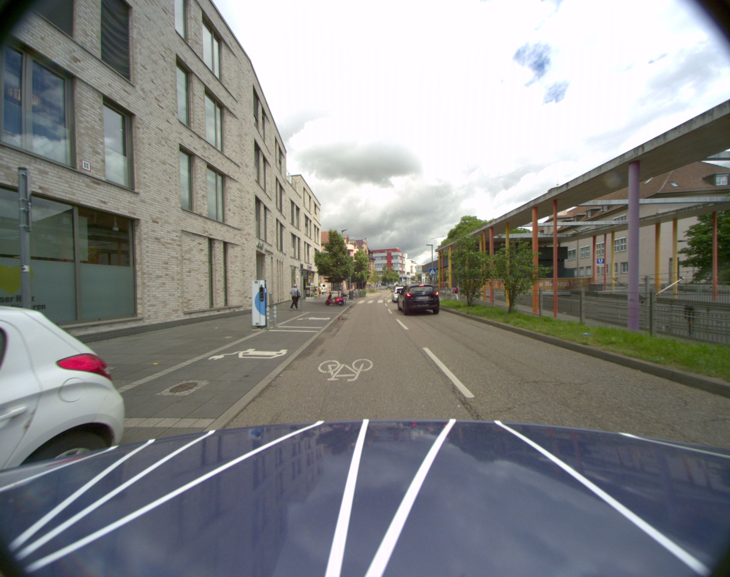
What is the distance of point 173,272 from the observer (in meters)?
9.63

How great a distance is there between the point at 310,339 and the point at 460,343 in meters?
4.73

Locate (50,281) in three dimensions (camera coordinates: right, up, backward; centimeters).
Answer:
(-789, 24, -639)

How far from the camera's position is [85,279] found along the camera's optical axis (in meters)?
7.12

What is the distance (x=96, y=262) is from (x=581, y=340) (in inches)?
639

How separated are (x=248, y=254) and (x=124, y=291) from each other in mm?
6672

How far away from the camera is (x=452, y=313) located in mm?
13887

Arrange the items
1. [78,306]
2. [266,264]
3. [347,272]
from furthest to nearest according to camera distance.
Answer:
1. [347,272]
2. [266,264]
3. [78,306]

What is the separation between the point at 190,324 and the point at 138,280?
104 inches

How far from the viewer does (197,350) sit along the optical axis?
6.83m

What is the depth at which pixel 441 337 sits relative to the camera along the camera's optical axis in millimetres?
8552

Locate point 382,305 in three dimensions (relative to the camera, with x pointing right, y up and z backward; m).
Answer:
(1.42, -1.31, -23.39)

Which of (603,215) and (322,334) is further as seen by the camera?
(603,215)

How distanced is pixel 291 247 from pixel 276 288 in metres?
7.05

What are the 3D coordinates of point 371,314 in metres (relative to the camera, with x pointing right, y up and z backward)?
(0.30, -1.49, -16.83)

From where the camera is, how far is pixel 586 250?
1794 inches

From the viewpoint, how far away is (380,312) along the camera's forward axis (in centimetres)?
1728

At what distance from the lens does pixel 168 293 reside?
9385 millimetres

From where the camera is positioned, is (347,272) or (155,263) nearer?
(155,263)

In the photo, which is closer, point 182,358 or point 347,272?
point 182,358

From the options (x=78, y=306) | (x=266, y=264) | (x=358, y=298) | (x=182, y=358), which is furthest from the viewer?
(x=358, y=298)

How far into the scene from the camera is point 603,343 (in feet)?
19.1

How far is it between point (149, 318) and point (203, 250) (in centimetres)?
368
